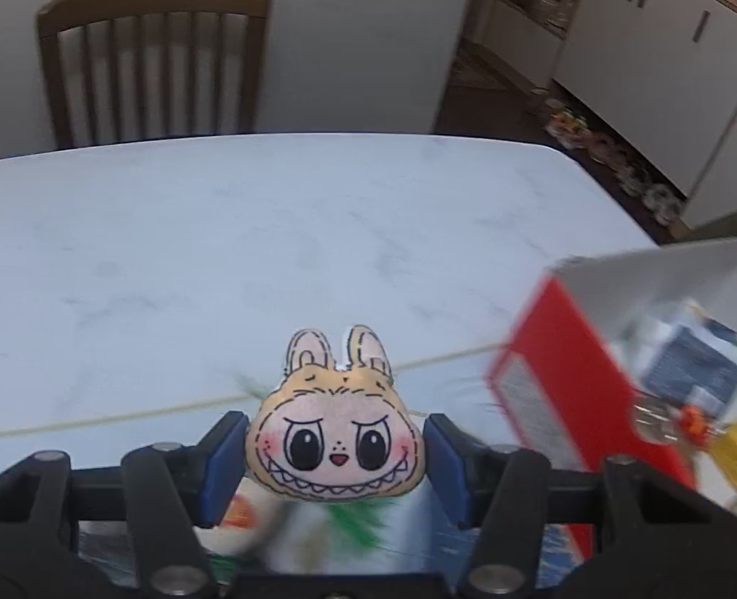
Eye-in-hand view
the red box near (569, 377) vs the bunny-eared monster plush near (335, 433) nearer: the bunny-eared monster plush
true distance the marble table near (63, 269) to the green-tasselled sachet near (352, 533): 0.289 metres
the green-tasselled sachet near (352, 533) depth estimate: 0.288 metres
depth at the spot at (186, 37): 0.955 metres
